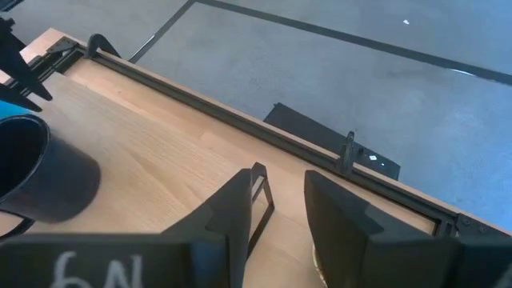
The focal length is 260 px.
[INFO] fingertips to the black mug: 25.2 cm
